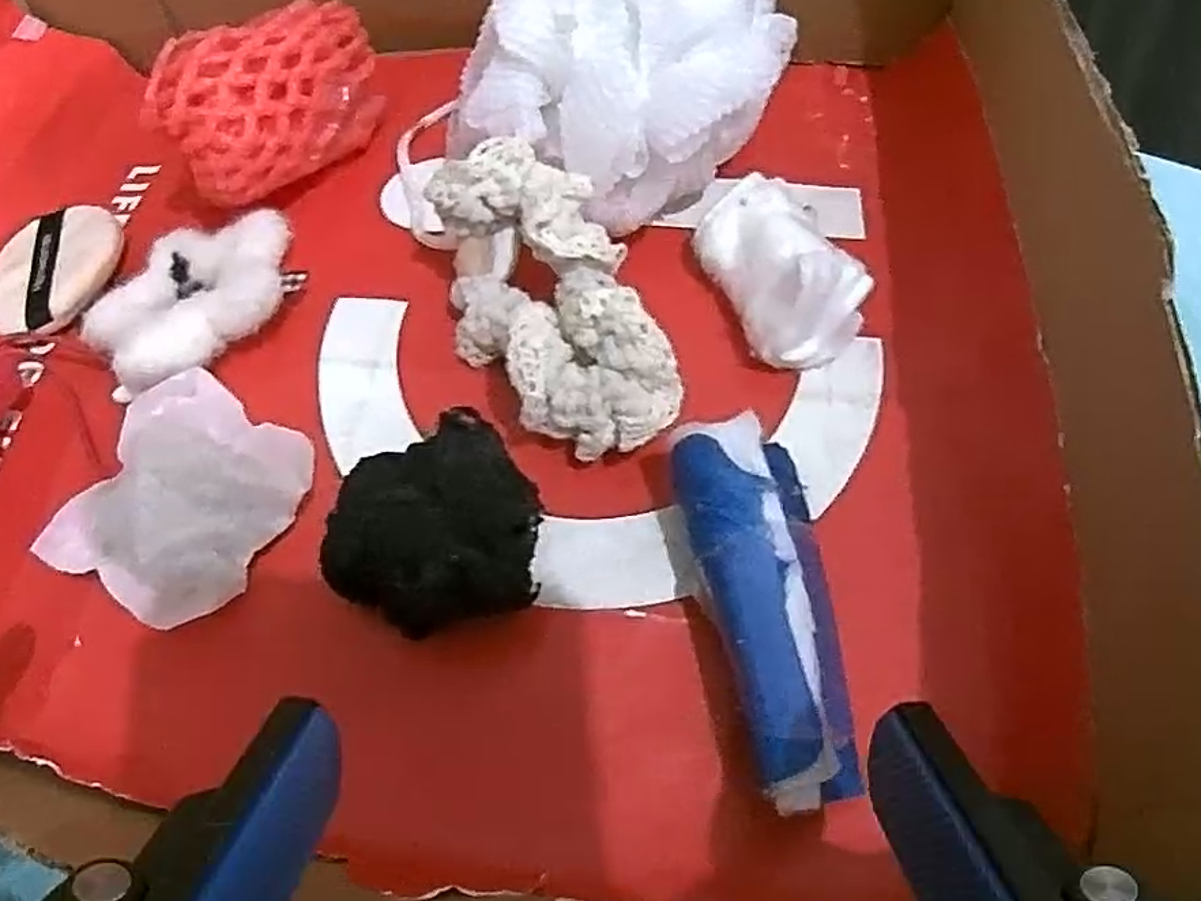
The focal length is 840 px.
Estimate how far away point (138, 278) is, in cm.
20.2
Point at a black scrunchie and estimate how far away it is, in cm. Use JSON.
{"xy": [433, 527], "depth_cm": 14.6}
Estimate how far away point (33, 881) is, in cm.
14.7
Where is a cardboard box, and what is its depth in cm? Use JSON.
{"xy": [1124, 384], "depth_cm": 12.2}
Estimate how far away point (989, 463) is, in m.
0.166
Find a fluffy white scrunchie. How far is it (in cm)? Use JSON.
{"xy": [194, 298], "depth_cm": 18.7}
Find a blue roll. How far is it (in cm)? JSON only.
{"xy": [768, 629], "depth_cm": 14.5}
